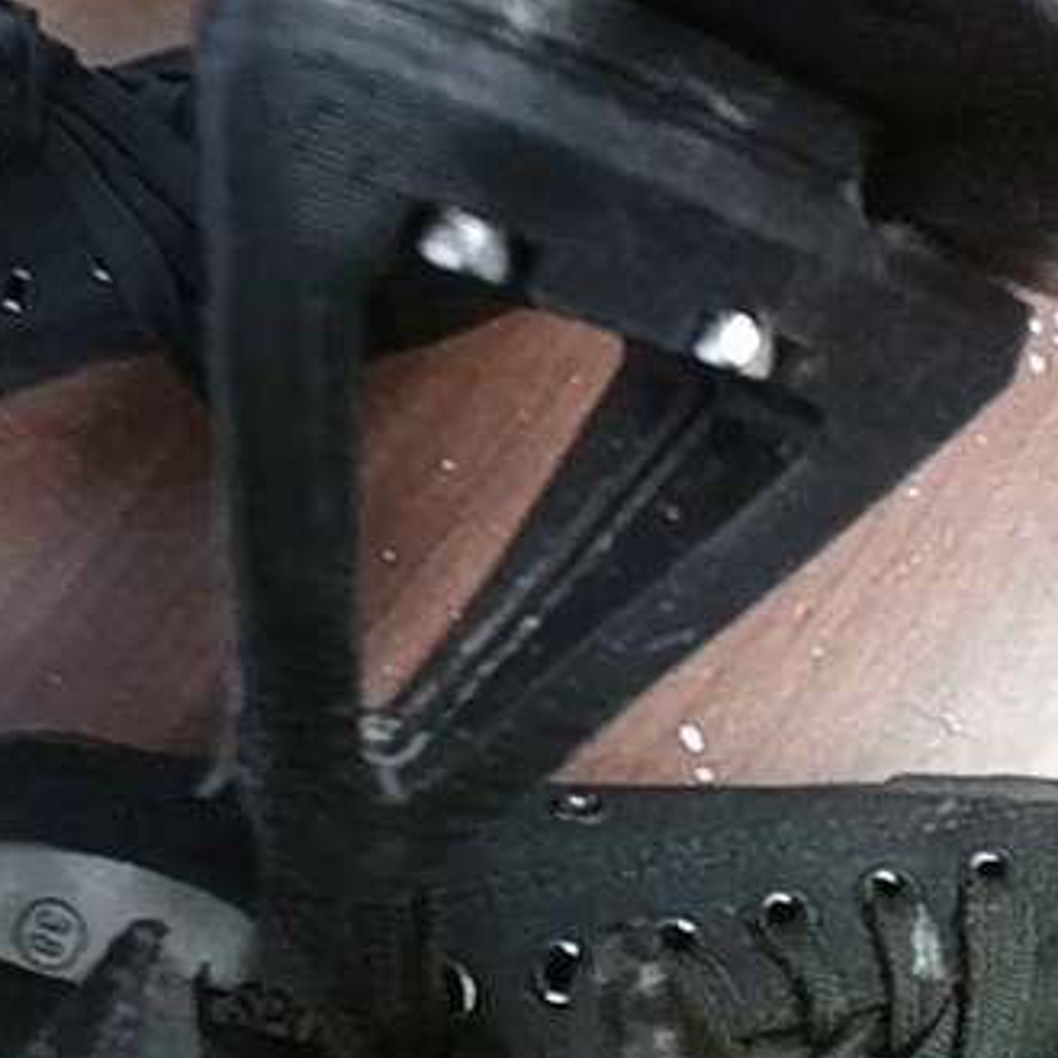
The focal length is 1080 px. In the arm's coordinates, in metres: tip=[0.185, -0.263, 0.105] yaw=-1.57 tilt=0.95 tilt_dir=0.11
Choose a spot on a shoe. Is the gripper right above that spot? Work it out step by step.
Shoe: at (947, 963)
Where the gripper would land: (412, 978)
Gap right in the image ≈ 0.072 m
Gap up in the image ≈ -0.005 m
Image right, in the arm's axes = (cos(yaw), sin(yaw)) = (cos(-1.57), sin(-1.57)) = (0.001, -1.000)
Image up, in the arm's axes = (-sin(yaw), cos(yaw)) = (1.000, 0.001)
Move = gap right × image right + gap up × image up = 0.072 × (0.001, -1.000) + (-0.005) × (1.000, 0.001) = (-0.005, -0.072) m
New position = tip + move = (0.185, -0.263) + (-0.005, -0.072) = (0.180, -0.335) m
Length of the move = √((-0.005)² + (-0.072)²) = 0.072 m
Lined up (within 0.02 m)? 0.072 ≥ 0.02, so no
